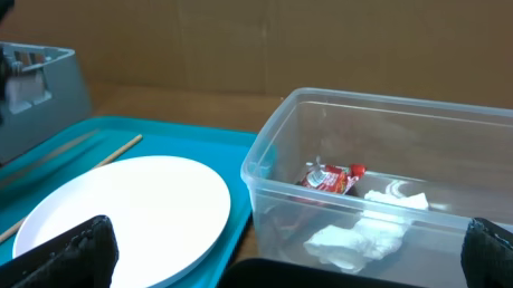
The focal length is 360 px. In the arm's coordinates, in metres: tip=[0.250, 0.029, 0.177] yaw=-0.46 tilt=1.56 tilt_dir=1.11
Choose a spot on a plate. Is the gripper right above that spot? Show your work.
Plate: pixel (162, 198)
Going straight down, the gripper lands: below the image
Offset right in the image ≈ -0.129 m
Offset up in the image ≈ 0.227 m
Image right, in the arm's axes = (cos(yaw), sin(yaw)) = (cos(-0.46), sin(-0.46)) = (0.896, -0.444)
Image up, in the arm's axes = (-sin(yaw), cos(yaw)) = (0.444, 0.896)
Move = offset right * image right + offset up * image up = -0.129 * (0.896, -0.444) + 0.227 * (0.444, 0.896) = (-0.015, 0.261) m
Goal = tip + move = (0.250, 0.029) + (-0.015, 0.261) = (0.235, 0.290) m
Length of the move = sqrt((-0.015)^2 + 0.261^2) = 0.261 m
Lined up (within 0.02 m)? 0.261 >= 0.02, so no
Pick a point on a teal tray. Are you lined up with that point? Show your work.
Teal tray: pixel (212, 145)
Going straight down, the gripper lands: below the image
Offset right in the image ≈ -0.100 m
Offset up in the image ≈ 0.343 m
Image right, in the arm's axes = (cos(yaw), sin(yaw)) = (cos(-0.46), sin(-0.46)) = (0.896, -0.444)
Image up, in the arm's axes = (-sin(yaw), cos(yaw)) = (0.444, 0.896)
Move = offset right * image right + offset up * image up = -0.100 * (0.896, -0.444) + 0.343 * (0.444, 0.896) = (0.063, 0.352) m
Goal = tip + move = (0.250, 0.029) + (0.063, 0.352) = (0.313, 0.381) m
Length of the move = sqrt(0.063^2 + 0.352^2) = 0.358 m
Lined up (within 0.02 m)? 0.358 >= 0.02, so no
